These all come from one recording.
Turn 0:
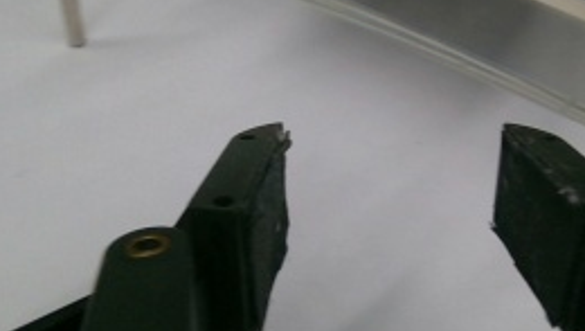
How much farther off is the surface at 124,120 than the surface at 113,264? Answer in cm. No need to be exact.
12
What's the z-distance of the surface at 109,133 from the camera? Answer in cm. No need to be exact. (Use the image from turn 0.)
18
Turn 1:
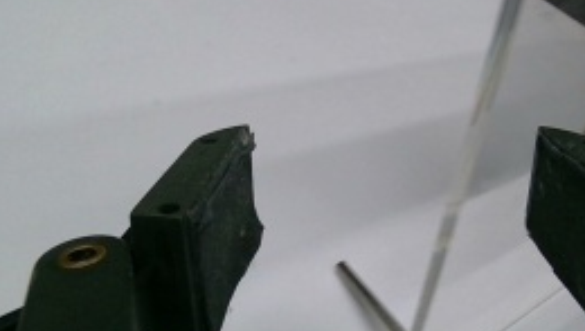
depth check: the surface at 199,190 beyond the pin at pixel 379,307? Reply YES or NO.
NO
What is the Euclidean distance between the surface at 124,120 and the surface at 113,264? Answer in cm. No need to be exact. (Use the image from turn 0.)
13
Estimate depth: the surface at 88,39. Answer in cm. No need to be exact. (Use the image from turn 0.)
21
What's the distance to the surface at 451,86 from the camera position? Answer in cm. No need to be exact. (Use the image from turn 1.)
40
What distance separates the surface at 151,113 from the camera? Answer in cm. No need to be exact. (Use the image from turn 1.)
31
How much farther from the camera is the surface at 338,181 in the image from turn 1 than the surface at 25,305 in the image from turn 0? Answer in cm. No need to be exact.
15
